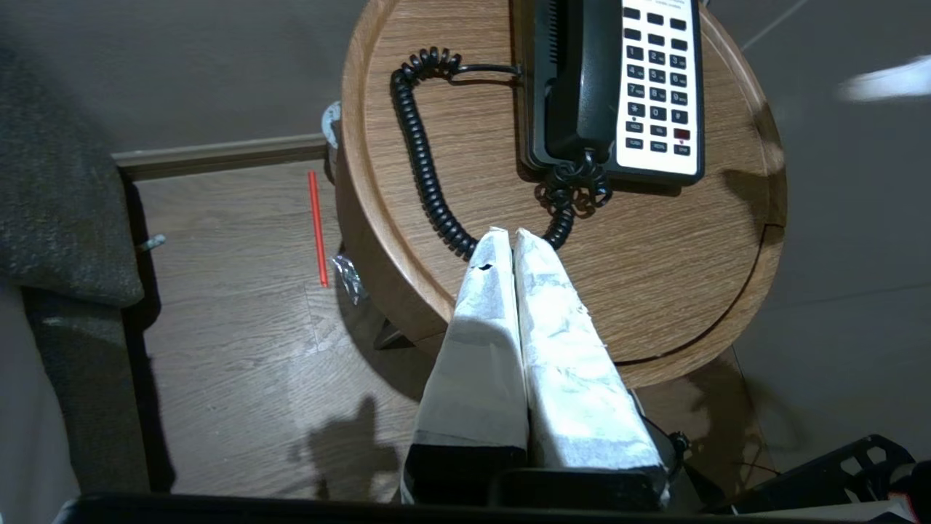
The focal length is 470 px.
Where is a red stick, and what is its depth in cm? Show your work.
Position in the image: (311, 173)
Edges: (311, 170), (324, 286)
Apparent size = sqrt((324 - 311)**2 + (286 - 170)**2) = 117 px
Real size ~ 23.7 cm
Distance = focal length * real size / apparent size = 470 * 23.7 / 117 = 95.2 cm
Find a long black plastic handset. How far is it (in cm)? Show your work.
Position in the image: (583, 93)
Edges: (557, 77), (619, 82)
Apparent size = sqrt((619 - 557)**2 + (82 - 77)**2) = 62 px
Real size ~ 4.3 cm
Distance = focal length * real size / apparent size = 470 * 4.3 / 62 = 32.6 cm
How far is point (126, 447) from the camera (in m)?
0.598
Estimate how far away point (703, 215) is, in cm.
41.6
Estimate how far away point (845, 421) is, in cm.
88.1
